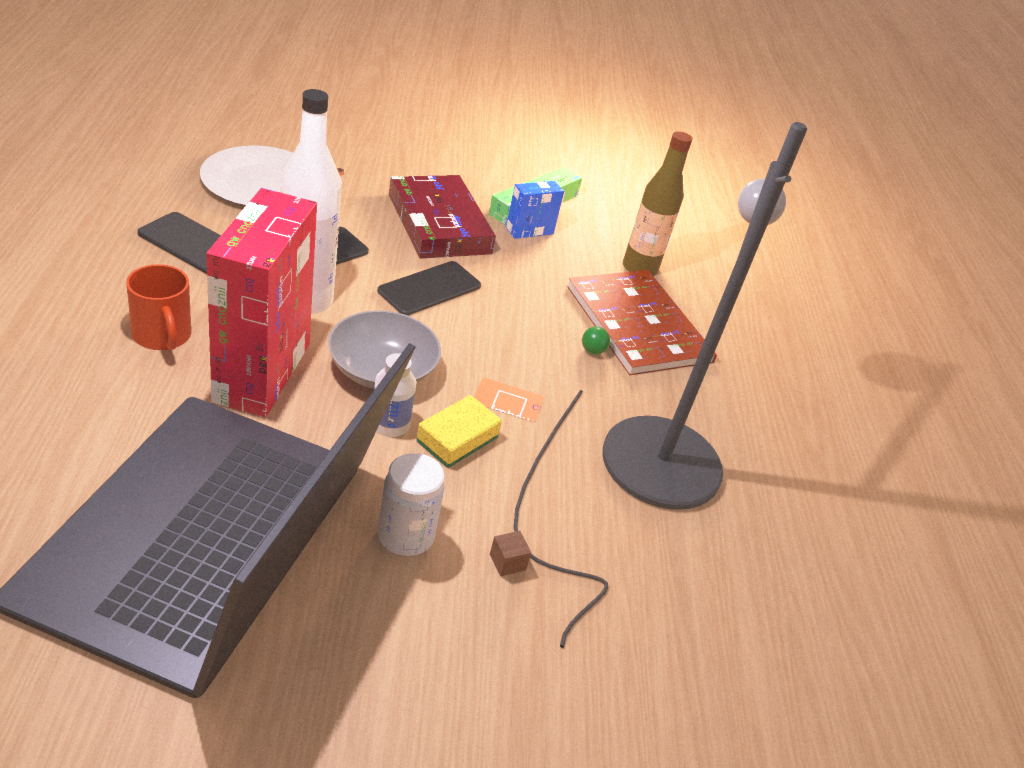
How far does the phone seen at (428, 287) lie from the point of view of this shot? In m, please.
I'd estimate 1.39m.

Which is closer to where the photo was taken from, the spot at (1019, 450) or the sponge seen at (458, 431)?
The sponge seen at (458, 431) is in front.

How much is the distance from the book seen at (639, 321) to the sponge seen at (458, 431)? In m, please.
Looks like 0.39m.

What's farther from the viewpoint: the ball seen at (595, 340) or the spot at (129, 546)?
The ball seen at (595, 340).

